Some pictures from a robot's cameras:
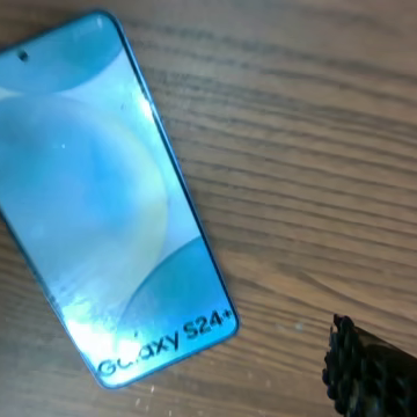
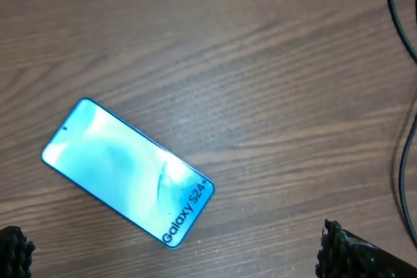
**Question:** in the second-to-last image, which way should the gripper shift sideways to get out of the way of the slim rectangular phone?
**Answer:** right

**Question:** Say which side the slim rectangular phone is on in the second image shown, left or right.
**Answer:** left

